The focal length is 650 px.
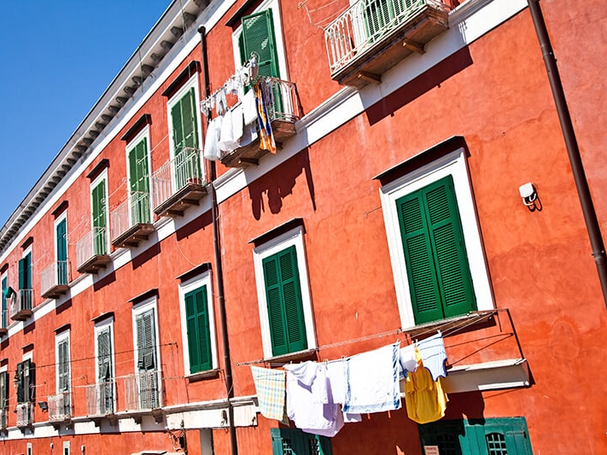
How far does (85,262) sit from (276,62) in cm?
961

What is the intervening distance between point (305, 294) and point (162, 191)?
565cm

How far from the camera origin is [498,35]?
800 centimetres

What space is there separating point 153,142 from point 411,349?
10.2 metres

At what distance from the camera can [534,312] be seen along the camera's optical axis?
24.2 feet

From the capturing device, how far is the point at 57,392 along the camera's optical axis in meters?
21.1

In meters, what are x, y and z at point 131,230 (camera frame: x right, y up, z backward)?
(-4.12, -0.08, -15.60)

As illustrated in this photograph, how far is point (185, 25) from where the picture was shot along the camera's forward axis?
14.8m

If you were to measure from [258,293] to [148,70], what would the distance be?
7785mm

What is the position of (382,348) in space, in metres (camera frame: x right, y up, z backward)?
(1.01, -1.55, -8.30)

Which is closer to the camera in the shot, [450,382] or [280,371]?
[450,382]

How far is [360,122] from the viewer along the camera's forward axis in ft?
32.5

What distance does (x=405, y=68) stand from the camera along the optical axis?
9199 millimetres

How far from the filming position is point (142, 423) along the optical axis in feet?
51.4

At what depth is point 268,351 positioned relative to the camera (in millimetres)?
11342

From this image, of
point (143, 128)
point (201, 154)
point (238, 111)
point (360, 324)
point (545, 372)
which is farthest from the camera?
point (143, 128)

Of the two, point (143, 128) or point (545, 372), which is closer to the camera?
point (545, 372)

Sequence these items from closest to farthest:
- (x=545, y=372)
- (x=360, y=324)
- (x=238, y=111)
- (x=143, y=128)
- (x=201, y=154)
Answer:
1. (x=545, y=372)
2. (x=360, y=324)
3. (x=238, y=111)
4. (x=201, y=154)
5. (x=143, y=128)

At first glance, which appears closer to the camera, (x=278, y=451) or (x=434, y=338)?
(x=434, y=338)

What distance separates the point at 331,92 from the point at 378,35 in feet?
4.88

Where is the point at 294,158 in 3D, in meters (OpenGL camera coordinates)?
(-0.15, 1.19, -11.20)

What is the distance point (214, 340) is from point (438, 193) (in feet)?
21.0

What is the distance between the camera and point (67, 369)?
67.3 feet
